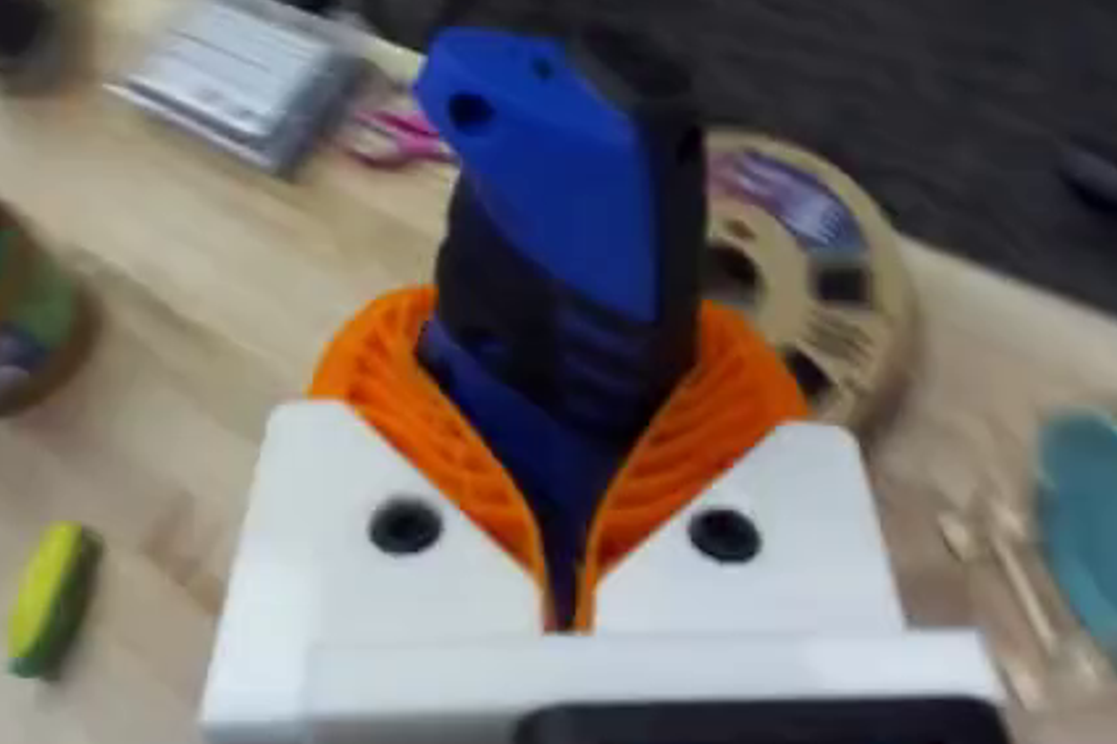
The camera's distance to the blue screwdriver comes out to 16.4cm.
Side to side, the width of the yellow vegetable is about 4.3cm.
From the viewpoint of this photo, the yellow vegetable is 57.9cm away.
